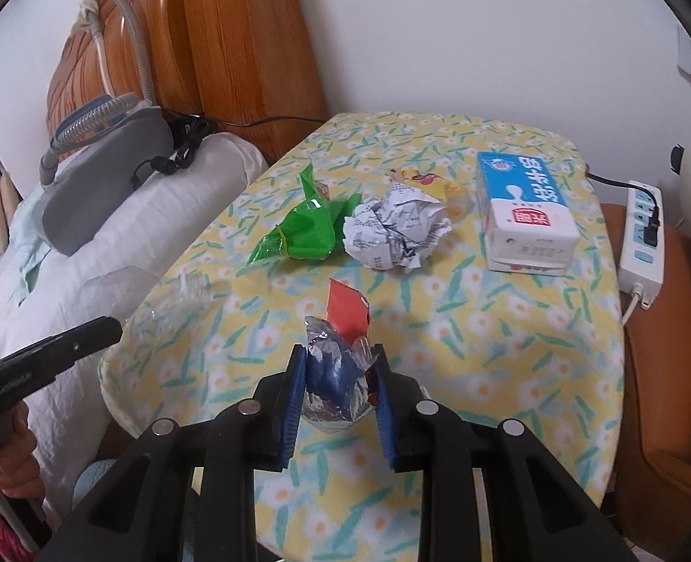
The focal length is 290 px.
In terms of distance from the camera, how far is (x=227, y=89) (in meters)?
0.328

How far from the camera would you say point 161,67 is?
0.294 metres

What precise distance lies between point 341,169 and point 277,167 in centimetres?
8.7

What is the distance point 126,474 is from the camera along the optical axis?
0.043 metres

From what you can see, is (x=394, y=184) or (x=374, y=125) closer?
(x=394, y=184)

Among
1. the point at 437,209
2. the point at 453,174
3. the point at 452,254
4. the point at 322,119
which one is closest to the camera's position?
the point at 437,209

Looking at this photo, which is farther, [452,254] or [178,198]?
[178,198]

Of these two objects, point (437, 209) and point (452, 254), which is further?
point (452, 254)

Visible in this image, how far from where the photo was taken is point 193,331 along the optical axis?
197mm

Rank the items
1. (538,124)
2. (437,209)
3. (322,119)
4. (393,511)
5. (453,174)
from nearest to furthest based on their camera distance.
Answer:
(393,511), (437,209), (453,174), (538,124), (322,119)

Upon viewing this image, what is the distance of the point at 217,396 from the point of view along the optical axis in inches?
6.32

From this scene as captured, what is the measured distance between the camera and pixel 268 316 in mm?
195

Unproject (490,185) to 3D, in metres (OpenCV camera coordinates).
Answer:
(0.105, -0.069, 0.180)

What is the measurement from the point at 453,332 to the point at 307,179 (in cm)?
14.3

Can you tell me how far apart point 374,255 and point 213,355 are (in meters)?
0.129

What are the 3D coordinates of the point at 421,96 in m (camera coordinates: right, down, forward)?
(0.125, -0.297, 0.384)

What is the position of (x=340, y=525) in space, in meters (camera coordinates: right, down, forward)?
(-0.001, 0.121, 0.104)

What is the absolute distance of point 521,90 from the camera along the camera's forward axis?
0.298m

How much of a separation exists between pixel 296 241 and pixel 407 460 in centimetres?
16.5

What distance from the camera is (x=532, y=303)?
0.529 ft

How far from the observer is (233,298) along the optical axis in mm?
211

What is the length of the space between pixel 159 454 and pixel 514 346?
177 millimetres

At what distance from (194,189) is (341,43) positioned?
0.338 metres
